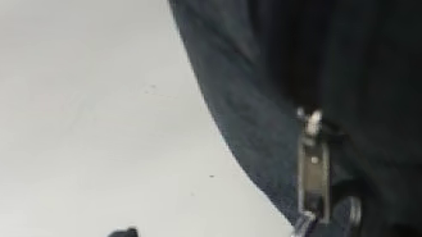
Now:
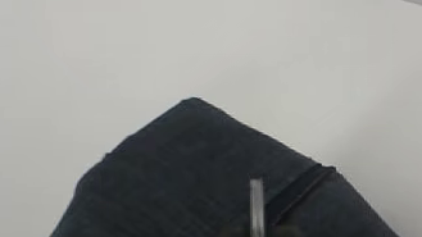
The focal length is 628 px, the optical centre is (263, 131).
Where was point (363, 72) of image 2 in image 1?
out of view
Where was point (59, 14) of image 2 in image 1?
out of view
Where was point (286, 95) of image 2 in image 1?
out of view
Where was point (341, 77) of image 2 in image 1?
out of view
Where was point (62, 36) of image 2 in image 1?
out of view
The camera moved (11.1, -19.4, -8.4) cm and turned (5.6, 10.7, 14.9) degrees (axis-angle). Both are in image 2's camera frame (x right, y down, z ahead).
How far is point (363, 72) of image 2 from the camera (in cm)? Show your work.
Match in image 1: out of view, so can't triangulate
Estimated depth ~ 43.6 cm
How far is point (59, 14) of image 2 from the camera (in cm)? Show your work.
Match in image 1: out of view, so can't triangulate
Estimated depth ~ 55.2 cm
